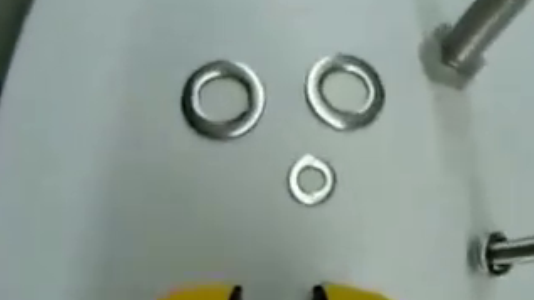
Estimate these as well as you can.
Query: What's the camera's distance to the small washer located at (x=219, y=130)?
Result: About 14.5 cm.
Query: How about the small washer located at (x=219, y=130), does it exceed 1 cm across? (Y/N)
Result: Y
